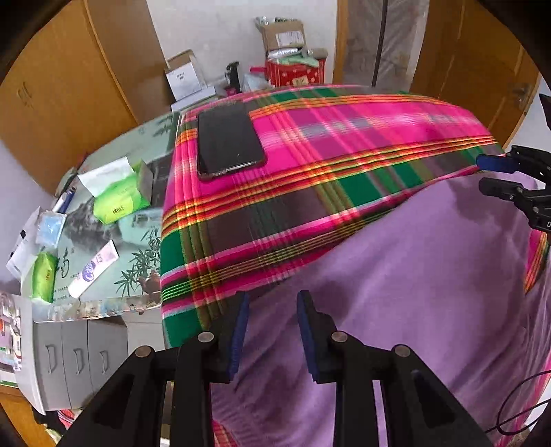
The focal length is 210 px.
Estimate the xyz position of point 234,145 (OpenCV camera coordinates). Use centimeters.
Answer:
(-4.6, -11.3, 22.7)

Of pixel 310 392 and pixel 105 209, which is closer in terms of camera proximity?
pixel 310 392

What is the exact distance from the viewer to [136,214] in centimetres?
36.8

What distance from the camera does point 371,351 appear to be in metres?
0.071

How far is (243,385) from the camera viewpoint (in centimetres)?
12.2

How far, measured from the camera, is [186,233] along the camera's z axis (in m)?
0.188

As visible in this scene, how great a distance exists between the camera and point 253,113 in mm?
269

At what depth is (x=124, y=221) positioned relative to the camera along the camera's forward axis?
0.365 meters

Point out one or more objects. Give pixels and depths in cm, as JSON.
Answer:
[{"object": "purple garment", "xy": [430, 275], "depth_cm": 14.9}, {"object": "dark phone", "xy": [227, 140], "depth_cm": 23.2}, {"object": "tube", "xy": [92, 269], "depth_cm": 30.2}]

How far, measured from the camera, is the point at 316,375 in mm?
66

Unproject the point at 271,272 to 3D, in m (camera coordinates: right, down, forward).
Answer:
(-0.001, 0.025, 0.170)

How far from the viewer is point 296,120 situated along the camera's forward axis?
255 millimetres

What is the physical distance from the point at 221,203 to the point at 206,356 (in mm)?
157

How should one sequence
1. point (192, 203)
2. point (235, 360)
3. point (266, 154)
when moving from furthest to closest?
1. point (266, 154)
2. point (192, 203)
3. point (235, 360)

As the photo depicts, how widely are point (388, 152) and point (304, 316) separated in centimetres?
23.7

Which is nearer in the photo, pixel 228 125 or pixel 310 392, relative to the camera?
pixel 310 392

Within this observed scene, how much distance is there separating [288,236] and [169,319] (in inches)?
4.98

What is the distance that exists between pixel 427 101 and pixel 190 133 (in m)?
0.497
